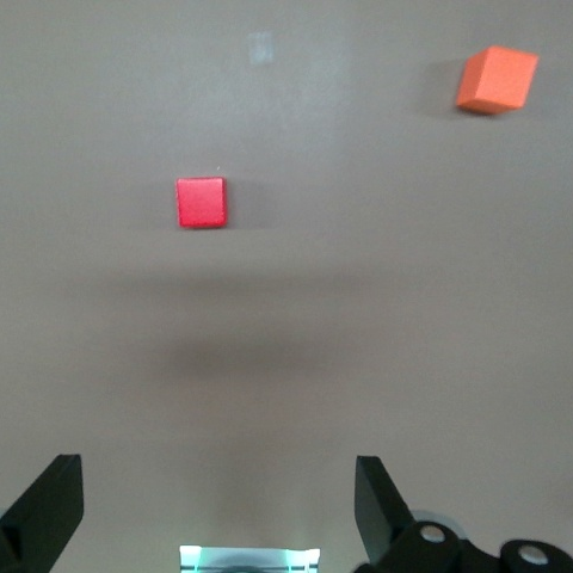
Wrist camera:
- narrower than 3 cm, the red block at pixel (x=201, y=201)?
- No.
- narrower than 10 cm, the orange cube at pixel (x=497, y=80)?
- Yes.
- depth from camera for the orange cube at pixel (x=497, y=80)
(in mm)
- 453 mm.
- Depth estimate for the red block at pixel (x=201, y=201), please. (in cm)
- 48 cm.
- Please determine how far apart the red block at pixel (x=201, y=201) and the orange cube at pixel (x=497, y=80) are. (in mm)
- 318 mm.
